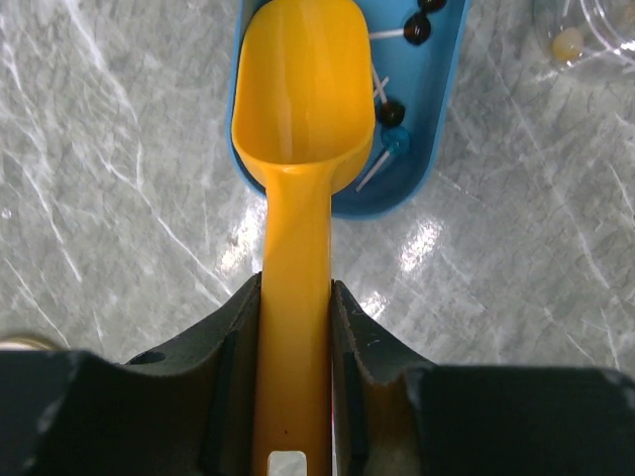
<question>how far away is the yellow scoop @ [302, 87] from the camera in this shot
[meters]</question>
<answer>0.163 metres</answer>
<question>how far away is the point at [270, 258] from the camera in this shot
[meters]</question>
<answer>0.126 metres</answer>
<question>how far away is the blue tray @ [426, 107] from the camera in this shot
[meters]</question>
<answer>0.207 metres</answer>
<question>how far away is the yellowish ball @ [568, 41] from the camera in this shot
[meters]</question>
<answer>0.204 metres</answer>
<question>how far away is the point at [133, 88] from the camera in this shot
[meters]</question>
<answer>0.235 metres</answer>
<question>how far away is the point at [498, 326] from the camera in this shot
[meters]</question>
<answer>0.250 metres</answer>
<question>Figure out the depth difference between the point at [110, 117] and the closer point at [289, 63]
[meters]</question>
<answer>0.075 metres</answer>
